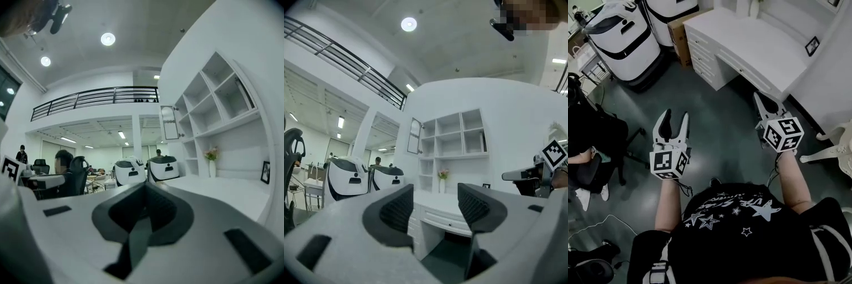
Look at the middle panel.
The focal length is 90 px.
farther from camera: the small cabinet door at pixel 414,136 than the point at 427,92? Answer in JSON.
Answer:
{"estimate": false}
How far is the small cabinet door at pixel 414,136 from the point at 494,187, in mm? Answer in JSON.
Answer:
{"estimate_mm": 1324}
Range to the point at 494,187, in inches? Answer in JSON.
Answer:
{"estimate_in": 31.3}
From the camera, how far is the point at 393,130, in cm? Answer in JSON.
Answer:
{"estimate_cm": 336.1}
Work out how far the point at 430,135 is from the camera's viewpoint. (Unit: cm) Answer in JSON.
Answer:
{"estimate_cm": 164.8}
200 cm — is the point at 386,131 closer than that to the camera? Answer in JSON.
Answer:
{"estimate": false}
